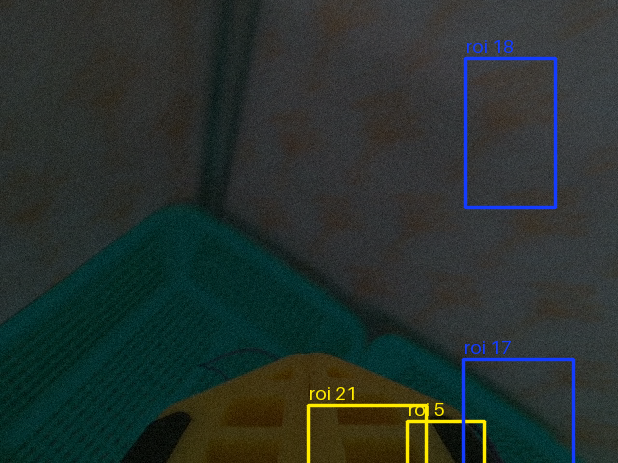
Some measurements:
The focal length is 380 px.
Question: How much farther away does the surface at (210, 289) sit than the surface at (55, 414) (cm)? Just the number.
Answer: 11

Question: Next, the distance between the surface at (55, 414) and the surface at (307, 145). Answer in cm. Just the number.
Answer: 35

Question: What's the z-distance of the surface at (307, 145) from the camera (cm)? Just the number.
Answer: 37

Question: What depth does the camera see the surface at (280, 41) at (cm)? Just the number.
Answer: 32

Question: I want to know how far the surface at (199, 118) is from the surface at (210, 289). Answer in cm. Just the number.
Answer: 21

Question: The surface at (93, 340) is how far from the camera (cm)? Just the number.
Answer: 39

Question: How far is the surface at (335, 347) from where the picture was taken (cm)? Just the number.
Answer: 40

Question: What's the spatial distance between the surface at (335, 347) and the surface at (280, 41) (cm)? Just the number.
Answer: 30

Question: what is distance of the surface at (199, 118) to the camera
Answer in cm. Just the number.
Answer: 37

